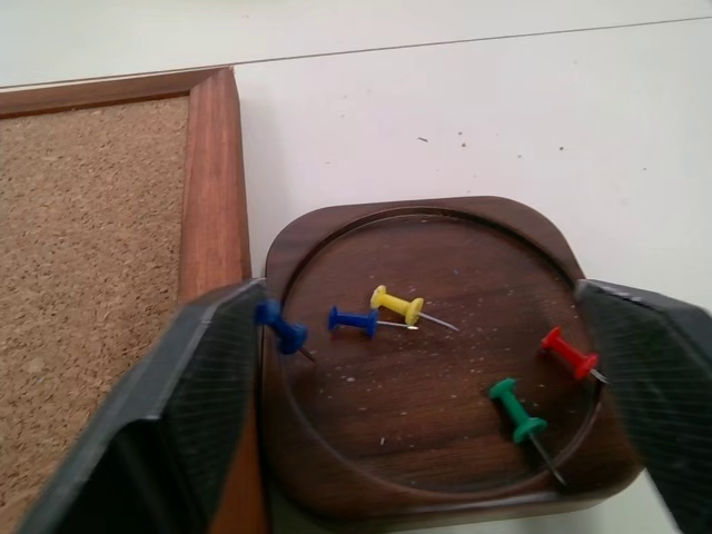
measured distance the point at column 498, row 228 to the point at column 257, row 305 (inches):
3.4
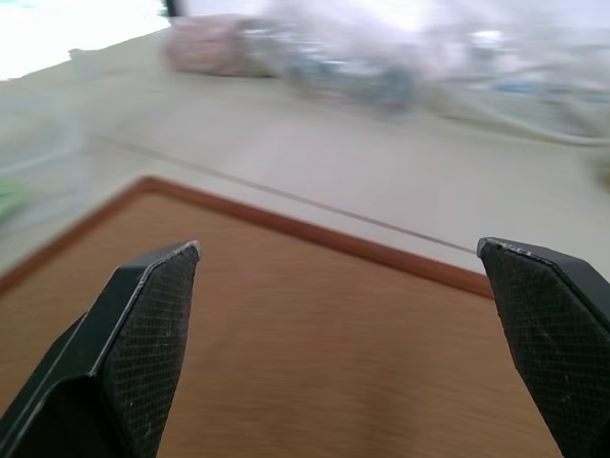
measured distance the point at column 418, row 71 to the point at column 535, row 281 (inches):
18.2
